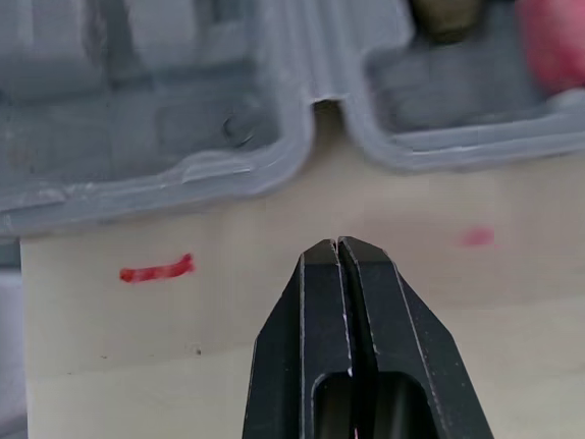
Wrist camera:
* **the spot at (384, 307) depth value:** 6.5 cm
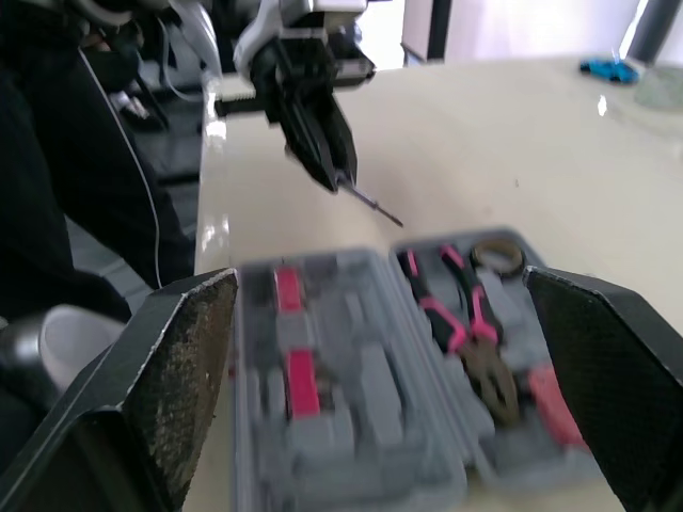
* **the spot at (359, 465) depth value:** 22.5 cm
